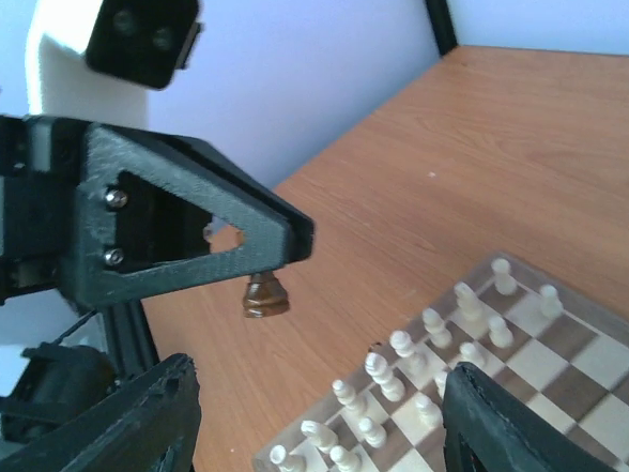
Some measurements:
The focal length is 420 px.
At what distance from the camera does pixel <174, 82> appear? Roughly 24.0 inches from the viewpoint.
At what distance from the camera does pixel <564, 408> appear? Roughly 10.9 inches from the viewpoint.
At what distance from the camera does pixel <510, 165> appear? Roughly 19.2 inches from the viewpoint.
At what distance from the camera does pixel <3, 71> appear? Roughly 20.1 inches from the viewpoint.
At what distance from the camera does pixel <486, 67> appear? Roughly 25.9 inches from the viewpoint.
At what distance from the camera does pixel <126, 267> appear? Roughly 6.0 inches from the viewpoint.
